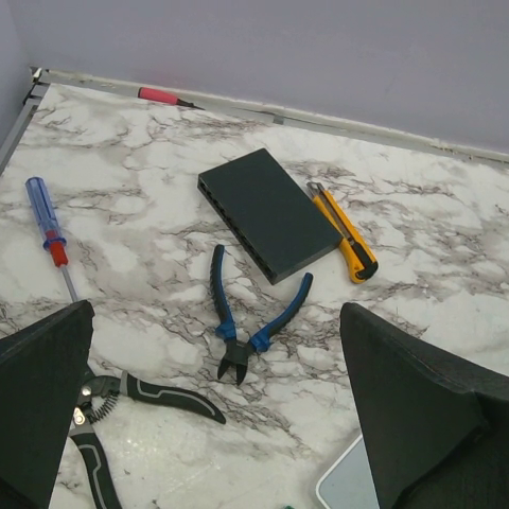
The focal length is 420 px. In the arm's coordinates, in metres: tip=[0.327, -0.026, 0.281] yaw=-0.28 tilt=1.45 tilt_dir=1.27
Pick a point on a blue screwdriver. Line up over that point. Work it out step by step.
Blue screwdriver: at (41, 204)
Where the gripper would land: (184, 440)
Offset right in the image ≈ -0.172 m
Offset up in the image ≈ 0.233 m
Image right, in the arm's axes = (cos(yaw), sin(yaw)) = (cos(-0.28), sin(-0.28)) = (0.961, -0.276)
Image up, in the arm's axes = (-sin(yaw), cos(yaw)) = (0.276, 0.961)
Move = offset right * image right + offset up * image up = -0.172 * (0.961, -0.276) + 0.233 * (0.276, 0.961) = (-0.101, 0.271) m
Goal = tip + move = (0.327, -0.026) + (-0.101, 0.271) = (0.226, 0.245) m
Distance to move = sqrt((-0.101)^2 + 0.271^2) = 0.289 m
Lined up before moving (within 0.02 m)? 0.289 >= 0.02, so no
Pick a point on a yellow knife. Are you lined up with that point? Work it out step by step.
Yellow knife: at (362, 262)
Where the gripper would land: (184, 440)
Offset right in the image ≈ 0.189 m
Offset up in the image ≈ 0.189 m
Image right, in the arm's axes = (cos(yaw), sin(yaw)) = (cos(-0.28), sin(-0.28)) = (0.961, -0.276)
Image up, in the arm's axes = (-sin(yaw), cos(yaw)) = (0.276, 0.961)
Move = offset right * image right + offset up * image up = 0.189 * (0.961, -0.276) + 0.189 * (0.276, 0.961) = (0.234, 0.129) m
Goal = tip + move = (0.327, -0.026) + (0.234, 0.129) = (0.561, 0.103) m
Distance to move = sqrt(0.234^2 + 0.129^2) = 0.267 m
Lined up (within 0.02 m)? 0.267 >= 0.02, so no
